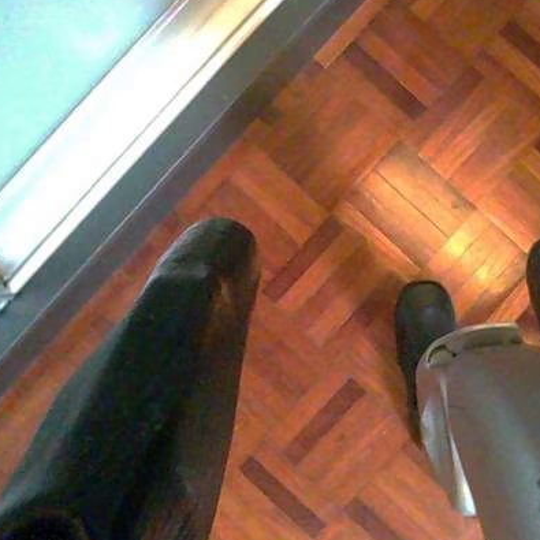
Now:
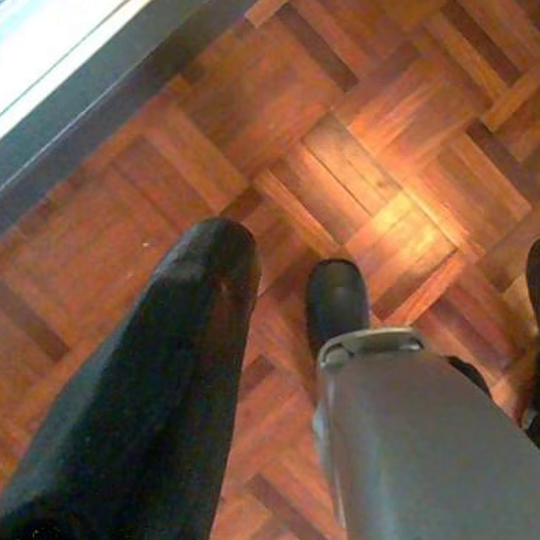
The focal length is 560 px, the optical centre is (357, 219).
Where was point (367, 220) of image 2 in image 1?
[444, 242]
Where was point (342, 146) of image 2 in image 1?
[415, 172]
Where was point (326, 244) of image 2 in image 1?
[406, 267]
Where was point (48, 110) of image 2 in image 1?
[148, 161]
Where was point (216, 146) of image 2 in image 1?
[296, 182]
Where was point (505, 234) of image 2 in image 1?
out of view
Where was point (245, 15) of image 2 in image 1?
[314, 58]
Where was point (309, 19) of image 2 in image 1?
[374, 55]
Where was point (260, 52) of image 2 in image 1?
[330, 90]
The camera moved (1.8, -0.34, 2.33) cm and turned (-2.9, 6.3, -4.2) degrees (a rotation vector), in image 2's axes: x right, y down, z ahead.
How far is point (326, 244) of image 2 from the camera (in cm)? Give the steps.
Same point in image 1: (406, 267)
Lens distortion: small
Corrected for the turn = (406, 267) rotated by (2.9, -6.3, 4.2) degrees = (342, 240)
Parallax in x = 342 - 326 = 16 px
Pixels from centre = 342 - 357 = -15 px
Depth = (focal length * move right - pixels from centre * move ahead) / parallax = (560 * 1.8 - (-15) * 2.33) / 16 = (1008 - (-34.95)) / 16 = 1042.95 / 16 = 65.2 cm
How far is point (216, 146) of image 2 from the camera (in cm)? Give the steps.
Same point in image 1: (296, 182)
Lens distortion: small
Corrected for the turn = (296, 182) rotated by (2.9, -6.3, 4.2) degrees = (236, 146)
Parallax in x = 236 - 216 = 20 px
Pixels from centre = 236 - 357 = -121 px
Depth = (focal length * move right - pixels from centre * move ahead) / parallax = (560 * 1.8 - (-121) * 2.33) / 20 = (1008 - (-281.93)) / 20 = 1289.93 / 20 = 64.5 cm
